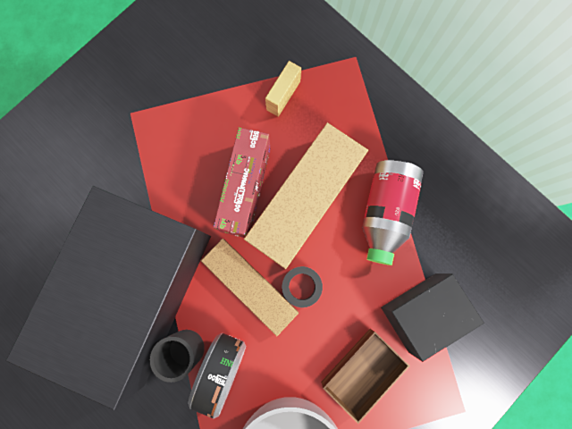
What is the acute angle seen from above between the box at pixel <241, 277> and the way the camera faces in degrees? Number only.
46

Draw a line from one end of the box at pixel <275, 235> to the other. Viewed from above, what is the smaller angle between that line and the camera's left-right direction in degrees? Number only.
55

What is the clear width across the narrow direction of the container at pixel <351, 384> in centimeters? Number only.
5.2

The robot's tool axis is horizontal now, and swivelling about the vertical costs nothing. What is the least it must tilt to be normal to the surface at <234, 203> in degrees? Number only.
90

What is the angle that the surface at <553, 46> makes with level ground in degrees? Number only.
90

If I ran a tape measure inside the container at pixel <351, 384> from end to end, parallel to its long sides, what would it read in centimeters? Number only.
8.5

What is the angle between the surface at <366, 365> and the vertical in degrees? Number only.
90

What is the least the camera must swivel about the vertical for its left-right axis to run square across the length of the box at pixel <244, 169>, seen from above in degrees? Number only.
13

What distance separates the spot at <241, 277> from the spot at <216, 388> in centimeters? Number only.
12.7

